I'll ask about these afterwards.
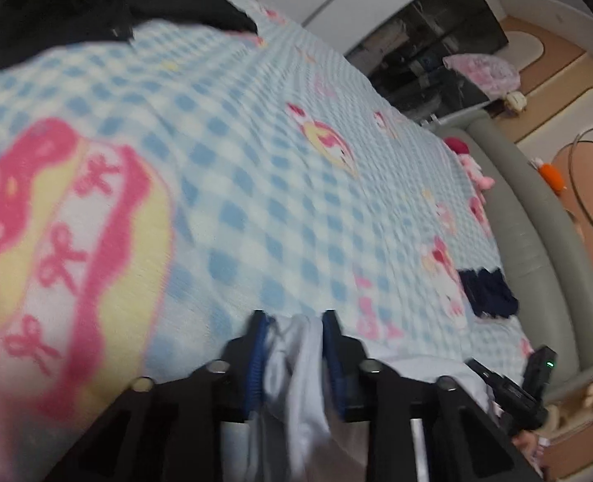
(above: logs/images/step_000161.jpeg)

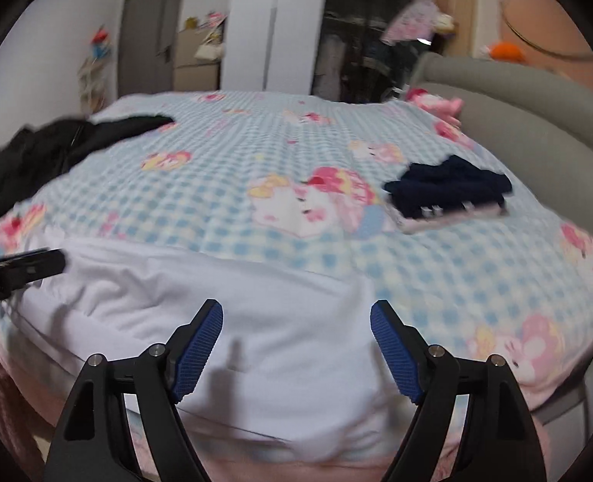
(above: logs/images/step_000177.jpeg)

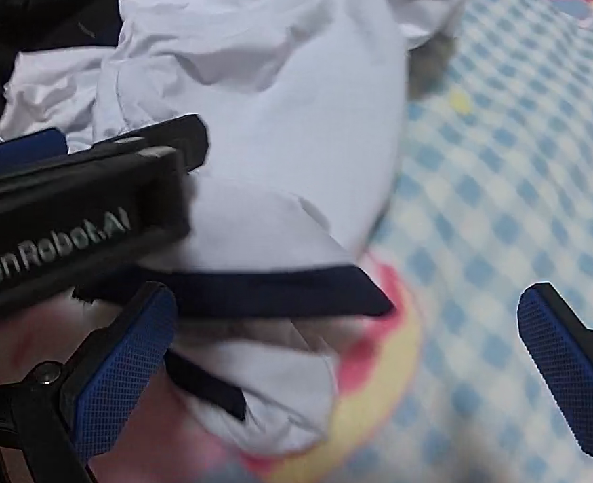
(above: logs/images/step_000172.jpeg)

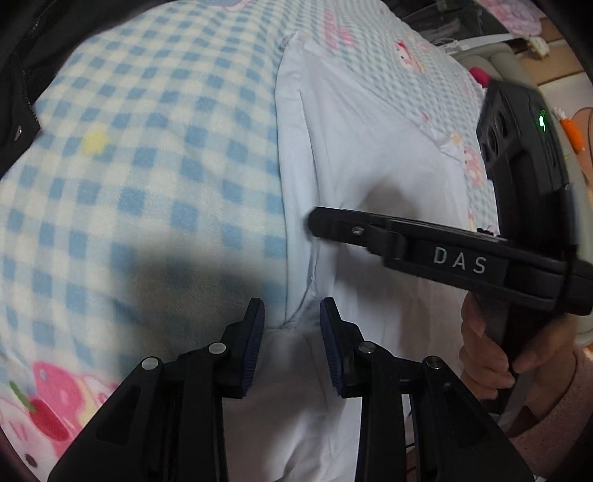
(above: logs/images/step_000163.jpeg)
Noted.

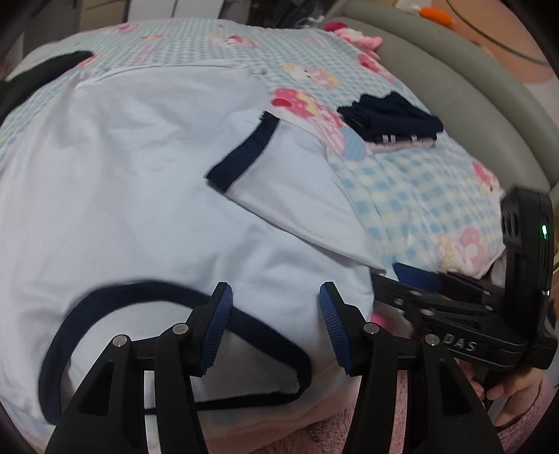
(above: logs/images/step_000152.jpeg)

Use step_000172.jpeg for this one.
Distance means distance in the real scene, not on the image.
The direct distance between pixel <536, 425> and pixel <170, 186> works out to 0.187 meters.
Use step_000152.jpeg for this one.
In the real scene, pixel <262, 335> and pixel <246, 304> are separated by 0.020 meters, point to point.
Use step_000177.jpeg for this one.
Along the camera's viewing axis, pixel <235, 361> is 0.125 meters out.
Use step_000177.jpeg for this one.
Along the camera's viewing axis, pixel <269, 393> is 0.116 meters out.
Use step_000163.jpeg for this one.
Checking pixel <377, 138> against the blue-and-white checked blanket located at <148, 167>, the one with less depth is the blue-and-white checked blanket located at <148, 167>.
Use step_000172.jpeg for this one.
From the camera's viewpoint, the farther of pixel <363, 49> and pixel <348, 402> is pixel <363, 49>.
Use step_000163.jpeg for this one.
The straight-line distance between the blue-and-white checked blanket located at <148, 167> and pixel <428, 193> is 0.333 meters.
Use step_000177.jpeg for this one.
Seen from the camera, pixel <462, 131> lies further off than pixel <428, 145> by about 0.125 meters.
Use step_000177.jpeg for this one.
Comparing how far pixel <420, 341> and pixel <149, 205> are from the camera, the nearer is pixel <420, 341>.
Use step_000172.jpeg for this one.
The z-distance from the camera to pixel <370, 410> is 0.165 meters.
